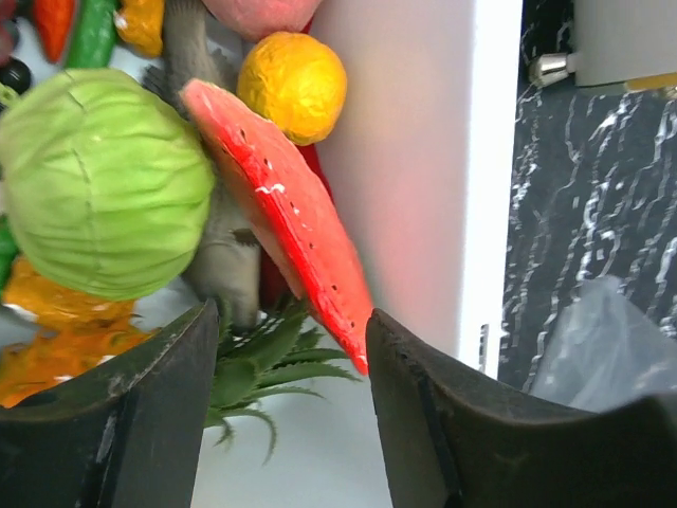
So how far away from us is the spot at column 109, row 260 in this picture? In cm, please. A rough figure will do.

17 cm

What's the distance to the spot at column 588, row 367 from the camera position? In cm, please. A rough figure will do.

50 cm

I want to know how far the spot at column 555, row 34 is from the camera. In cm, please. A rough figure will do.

38 cm

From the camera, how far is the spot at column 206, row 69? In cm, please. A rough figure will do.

24 cm

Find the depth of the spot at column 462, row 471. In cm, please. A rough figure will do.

7 cm

